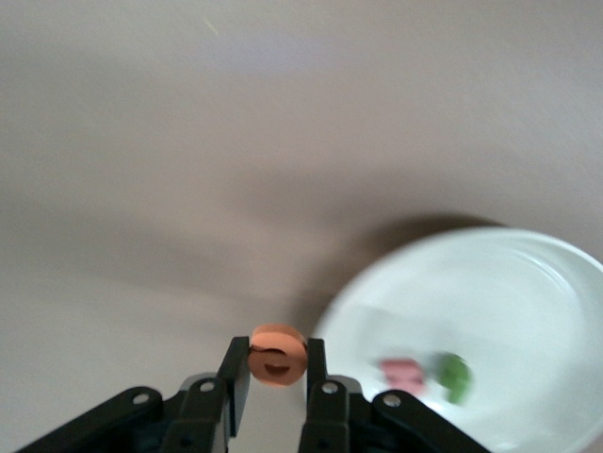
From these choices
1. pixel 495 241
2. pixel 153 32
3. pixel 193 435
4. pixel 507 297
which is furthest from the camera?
pixel 507 297

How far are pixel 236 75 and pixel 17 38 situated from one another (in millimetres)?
111

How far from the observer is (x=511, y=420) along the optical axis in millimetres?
257

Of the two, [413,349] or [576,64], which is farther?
[413,349]

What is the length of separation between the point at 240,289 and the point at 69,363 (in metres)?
0.138

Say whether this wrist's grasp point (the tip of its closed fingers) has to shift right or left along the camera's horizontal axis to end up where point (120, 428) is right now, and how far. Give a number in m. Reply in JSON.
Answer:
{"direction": "left", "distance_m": 0.039}

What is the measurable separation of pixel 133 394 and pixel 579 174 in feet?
0.794

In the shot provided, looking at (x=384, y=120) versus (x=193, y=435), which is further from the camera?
(x=384, y=120)

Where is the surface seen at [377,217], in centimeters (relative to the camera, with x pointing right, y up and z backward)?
(4.3, 0.6, -21.3)

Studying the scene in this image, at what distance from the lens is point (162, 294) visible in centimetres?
23.3

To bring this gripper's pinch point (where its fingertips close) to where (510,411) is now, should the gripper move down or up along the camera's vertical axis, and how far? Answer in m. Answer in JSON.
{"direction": "down", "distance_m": 0.070}

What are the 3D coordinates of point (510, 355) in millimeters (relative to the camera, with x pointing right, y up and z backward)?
(137, -85, -241)

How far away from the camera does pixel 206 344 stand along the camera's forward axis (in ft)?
0.806

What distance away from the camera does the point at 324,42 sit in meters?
0.182

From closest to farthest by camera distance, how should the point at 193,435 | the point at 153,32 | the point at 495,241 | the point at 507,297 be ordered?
the point at 193,435, the point at 153,32, the point at 495,241, the point at 507,297

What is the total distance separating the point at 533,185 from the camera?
0.206 m

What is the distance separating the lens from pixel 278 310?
0.771 ft

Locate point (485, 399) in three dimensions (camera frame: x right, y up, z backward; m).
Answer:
(0.128, -0.121, -0.254)

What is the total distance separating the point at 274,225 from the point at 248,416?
15.2cm

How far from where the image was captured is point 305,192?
0.684 ft

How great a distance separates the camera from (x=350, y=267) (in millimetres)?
224

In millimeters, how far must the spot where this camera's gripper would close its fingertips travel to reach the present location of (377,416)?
66

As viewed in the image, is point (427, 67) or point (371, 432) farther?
point (427, 67)

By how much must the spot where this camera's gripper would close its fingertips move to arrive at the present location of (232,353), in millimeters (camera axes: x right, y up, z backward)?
(-17, 10, 21)

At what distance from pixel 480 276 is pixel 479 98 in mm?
102

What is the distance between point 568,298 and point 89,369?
12.51 inches

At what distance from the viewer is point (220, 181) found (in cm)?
20.7
